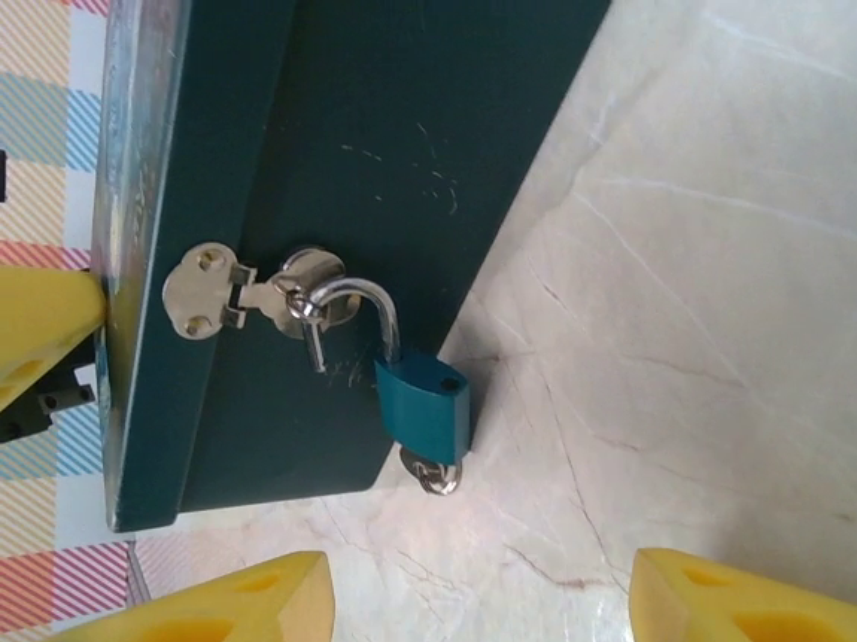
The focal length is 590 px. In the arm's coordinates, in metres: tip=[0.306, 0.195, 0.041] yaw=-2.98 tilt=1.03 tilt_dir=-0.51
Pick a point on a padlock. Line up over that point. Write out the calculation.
Padlock: pixel (421, 410)
Where the gripper would land: (613, 550)
Error right in the picture ≈ -0.041 m
Error up in the picture ≈ 0.028 m
Picture right, in the arm's axes = (cos(yaw), sin(yaw)) = (cos(-2.98), sin(-2.98)) = (-0.987, -0.161)
Picture up, in the arm's axes = (-sin(yaw), cos(yaw)) = (0.161, -0.987)
Move = error right × picture right + error up × picture up = -0.041 × (-0.987, -0.161) + 0.028 × (0.161, -0.987) = (0.045, -0.021) m
Goal = tip + move = (0.306, 0.195) + (0.045, -0.021) = (0.351, 0.174) m
Length of the move = √(0.045² + (-0.021)²) = 0.050 m
Already lined up (within 0.02 m)? 0.050 ≥ 0.02, so no
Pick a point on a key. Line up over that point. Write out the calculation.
Key: pixel (434, 477)
Where the gripper would land: (613, 550)
Error right in the picture ≈ -0.057 m
Error up in the picture ≈ 0.010 m
Picture right, in the arm's axes = (cos(yaw), sin(yaw)) = (cos(-2.98), sin(-2.98)) = (-0.987, -0.161)
Picture up, in the arm's axes = (-sin(yaw), cos(yaw)) = (0.161, -0.987)
Move = error right × picture right + error up × picture up = -0.057 × (-0.987, -0.161) + 0.010 × (0.161, -0.987) = (0.058, -0.001) m
Goal = tip + move = (0.306, 0.195) + (0.058, -0.001) = (0.364, 0.194) m
Length of the move = √(0.058² + (-0.001)²) = 0.058 m
Already lined up (within 0.02 m)? 0.058 ≥ 0.02, so no
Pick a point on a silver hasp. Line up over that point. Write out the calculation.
Silver hasp: pixel (225, 298)
Where the gripper would land: (613, 550)
Error right in the picture ≈ -0.046 m
Error up in the picture ≈ 0.050 m
Picture right, in the arm's axes = (cos(yaw), sin(yaw)) = (cos(-2.98), sin(-2.98)) = (-0.987, -0.161)
Picture up, in the arm's axes = (-sin(yaw), cos(yaw)) = (0.161, -0.987)
Move = error right × picture right + error up × picture up = -0.046 × (-0.987, -0.161) + 0.050 × (0.161, -0.987) = (0.053, -0.042) m
Goal = tip + move = (0.306, 0.195) + (0.053, -0.042) = (0.359, 0.153) m
Length of the move = √(0.053² + (-0.042)²) = 0.068 m
Already lined up (within 0.02 m)? 0.068 ≥ 0.02, so no
